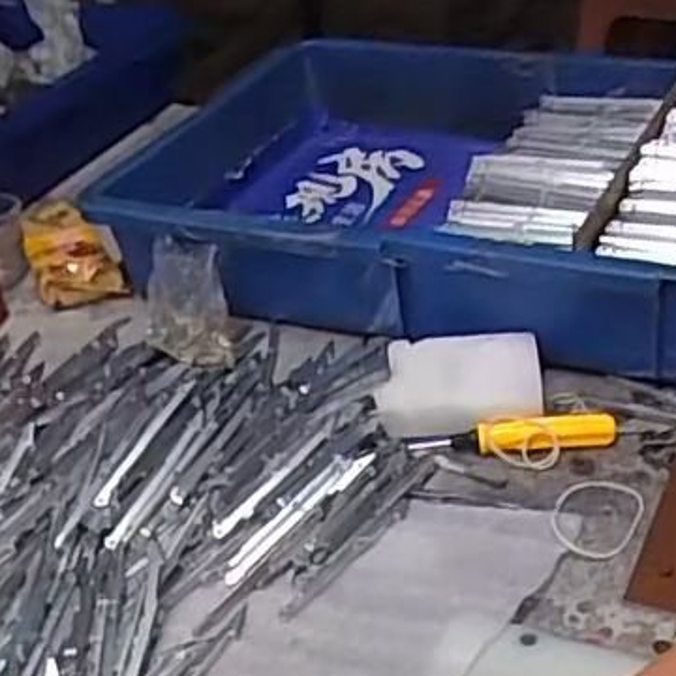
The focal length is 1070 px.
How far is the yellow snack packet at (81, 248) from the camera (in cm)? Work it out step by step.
Edge pixels: (56, 200), (87, 306)
True size ≈ 7.5 cm
Apparent size = √((87 − 56)² + (306 − 200)²) = 110 px
Distance from the camera = focal length × true size / apparent size = 1070 × 7.5 / 110 = 73.0 cm
